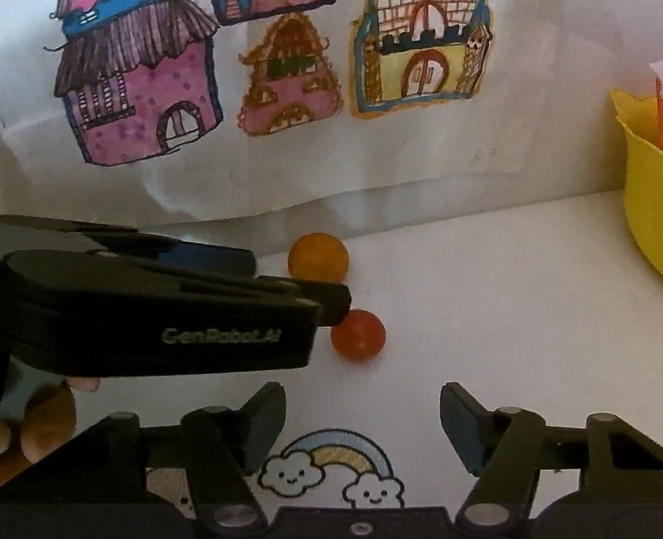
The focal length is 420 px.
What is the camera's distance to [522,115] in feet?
0.81

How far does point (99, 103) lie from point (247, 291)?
125 mm

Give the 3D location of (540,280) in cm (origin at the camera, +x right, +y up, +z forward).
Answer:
(12.7, -0.6, 24.0)

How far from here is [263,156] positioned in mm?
205

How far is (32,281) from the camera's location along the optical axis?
74 mm

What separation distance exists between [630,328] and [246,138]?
9.39 inches

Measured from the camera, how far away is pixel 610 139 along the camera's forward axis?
281 mm

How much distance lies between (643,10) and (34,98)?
1.267ft

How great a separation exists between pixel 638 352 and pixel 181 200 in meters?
0.26

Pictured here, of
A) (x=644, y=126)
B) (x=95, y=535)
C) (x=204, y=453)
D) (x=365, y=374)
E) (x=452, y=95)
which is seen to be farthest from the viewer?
(x=644, y=126)

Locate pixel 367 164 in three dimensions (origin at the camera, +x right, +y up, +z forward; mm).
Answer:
(19, 58, 232)

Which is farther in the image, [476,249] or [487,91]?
[476,249]

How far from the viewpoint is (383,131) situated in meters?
0.22

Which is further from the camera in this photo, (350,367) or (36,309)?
(350,367)

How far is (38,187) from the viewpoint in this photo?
0.585 ft

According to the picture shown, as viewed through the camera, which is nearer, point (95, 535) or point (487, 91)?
point (95, 535)

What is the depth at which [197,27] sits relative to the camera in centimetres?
15.5

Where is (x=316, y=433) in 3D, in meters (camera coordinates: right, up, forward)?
(-0.007, -0.069, 0.174)

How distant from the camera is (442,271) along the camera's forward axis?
247 millimetres

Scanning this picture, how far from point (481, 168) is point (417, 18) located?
0.12 m

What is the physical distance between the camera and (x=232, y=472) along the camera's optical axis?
0.220ft

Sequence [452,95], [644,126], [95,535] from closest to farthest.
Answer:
[95,535] < [452,95] < [644,126]

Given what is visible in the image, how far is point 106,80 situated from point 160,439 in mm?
158
